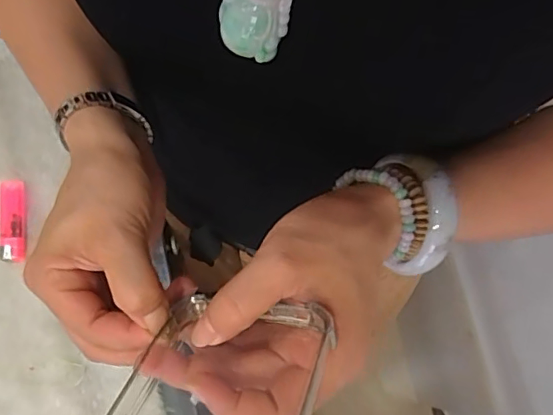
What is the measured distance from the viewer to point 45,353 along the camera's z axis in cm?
46.4

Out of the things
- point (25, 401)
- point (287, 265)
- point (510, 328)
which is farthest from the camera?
point (510, 328)

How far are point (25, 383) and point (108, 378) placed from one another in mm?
75

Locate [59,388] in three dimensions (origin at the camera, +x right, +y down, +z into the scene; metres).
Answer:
(-0.202, 0.169, 0.457)

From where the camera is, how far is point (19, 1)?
0.338 meters

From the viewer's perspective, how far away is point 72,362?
46.6 centimetres

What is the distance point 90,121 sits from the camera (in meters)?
0.274

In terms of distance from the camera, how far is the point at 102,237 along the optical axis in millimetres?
239

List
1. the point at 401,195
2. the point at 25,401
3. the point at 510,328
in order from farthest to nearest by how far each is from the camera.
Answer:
the point at 510,328, the point at 25,401, the point at 401,195

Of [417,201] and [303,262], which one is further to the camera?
[417,201]

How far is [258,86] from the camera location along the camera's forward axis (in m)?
0.398

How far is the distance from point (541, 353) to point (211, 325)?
75.5 centimetres

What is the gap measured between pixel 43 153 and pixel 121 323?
34.8 cm

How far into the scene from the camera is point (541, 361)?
83.4 centimetres

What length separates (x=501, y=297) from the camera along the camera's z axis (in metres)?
0.868

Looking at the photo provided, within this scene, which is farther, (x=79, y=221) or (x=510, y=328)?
(x=510, y=328)

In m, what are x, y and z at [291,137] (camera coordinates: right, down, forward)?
(0.011, -0.052, 0.397)

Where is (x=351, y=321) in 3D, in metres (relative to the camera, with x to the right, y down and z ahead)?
(0.033, 0.051, 0.229)

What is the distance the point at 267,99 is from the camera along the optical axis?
39.9cm

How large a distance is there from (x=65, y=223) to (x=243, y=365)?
0.112 metres

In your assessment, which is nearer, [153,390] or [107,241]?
[107,241]

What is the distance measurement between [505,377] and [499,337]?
0.252ft

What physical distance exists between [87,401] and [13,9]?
0.334 metres
